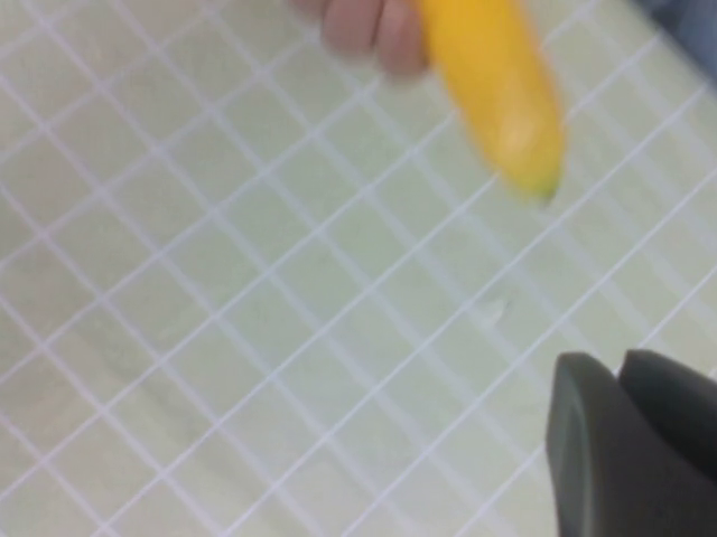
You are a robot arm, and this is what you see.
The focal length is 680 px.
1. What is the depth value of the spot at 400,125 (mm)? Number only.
469
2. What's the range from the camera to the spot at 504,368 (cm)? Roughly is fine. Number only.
44
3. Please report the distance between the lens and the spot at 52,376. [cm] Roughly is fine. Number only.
39
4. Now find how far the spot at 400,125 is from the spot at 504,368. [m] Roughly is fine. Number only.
0.18
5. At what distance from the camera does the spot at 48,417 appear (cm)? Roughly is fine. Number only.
38
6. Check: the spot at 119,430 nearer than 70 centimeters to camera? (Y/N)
Y.
